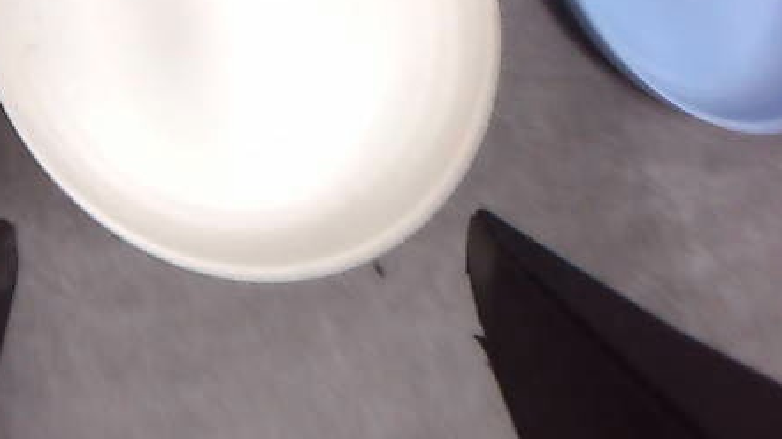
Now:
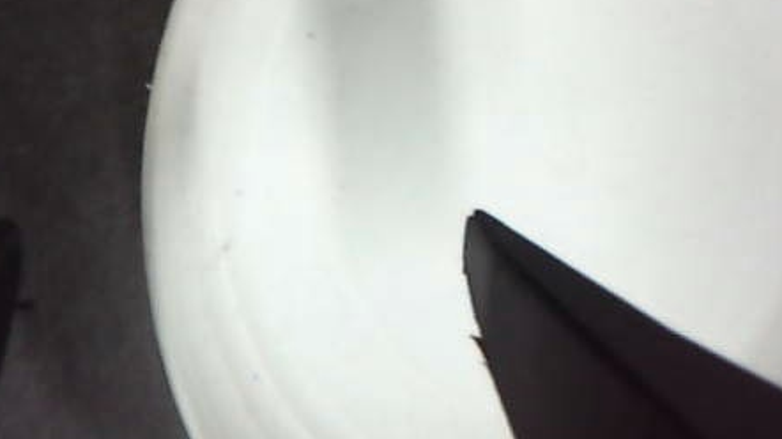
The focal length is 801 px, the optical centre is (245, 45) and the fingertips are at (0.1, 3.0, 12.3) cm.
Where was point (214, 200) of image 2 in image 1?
[22, 16]
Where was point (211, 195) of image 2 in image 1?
[20, 7]
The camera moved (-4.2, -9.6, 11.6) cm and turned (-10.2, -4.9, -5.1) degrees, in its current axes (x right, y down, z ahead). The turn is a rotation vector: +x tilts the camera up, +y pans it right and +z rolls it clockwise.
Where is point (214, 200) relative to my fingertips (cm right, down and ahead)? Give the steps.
Same point in image 1: (22, 16)
Lens distortion: small
With the camera's turn undone = (22, 16) rotated by (10.2, 4.9, 5.1) degrees = (100, -144)
Parallax in y = -144 − 200 = -344 px
Pixels from centre = -144 − 45 = -189 px
Depth = (focal length × move down − pixels from centre × move ahead) ÷ parallax = (801 × (-9.6) − (-189) × 11.6) ÷ (-344) = (-7689.6 − (-2192.4)) ÷ (-344) = -5497.2 ÷ (-344) = 16.0 cm
Right of the camera = (x − centre x) × depth ÷ focal length = (214 − 245) × 16.0 ÷ 801 = -0.6 cm
Down from the camera = (y − centre y) × depth ÷ focal length = (200 − 45) × 16.0 ÷ 801 = 3.1 cm
Offset = (right, down, depth) − fingertips = (-0.6, 3.1, 16.0) − (0.1, 3.0, 12.3) = (-0.7, 0.1, 3.7) cm
If I closed now, would that point be between the fingertips? no
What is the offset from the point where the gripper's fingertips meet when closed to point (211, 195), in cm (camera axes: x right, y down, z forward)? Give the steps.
Same point in image 1: (20, 7)
Lens distortion: small
With the camera's turn undone = (20, 7) rotated by (10.2, 4.9, 5.1) degrees = (98, -154)
Parallax in y = -154 − 195 = -349 px
Pixels from centre = -154 − 45 = -199 px
Depth = (focal length × move down − pixels from centre × move ahead) ÷ parallax = (801 × (-9.6) − (-199) × 11.6) ÷ (-349) = (-7689.6 − (-2308.4)) ÷ (-349) = -5381.2 ÷ (-349) = 15.4 cm
Right of the camera = (x − centre x) × depth ÷ focal length = (211 − 245) × 15.4 ÷ 801 = -0.7 cm
Down from the camera = (y − centre y) × depth ÷ focal length = (195 − 45) × 15.4 ÷ 801 = 2.9 cm
Offset = (right, down, depth) − fingertips = (-0.7, 2.9, 15.4) − (0.1, 3.0, 12.3) = (-0.8, -0.1, 3.1) cm
If I closed now, would that point be between the fingertips? no
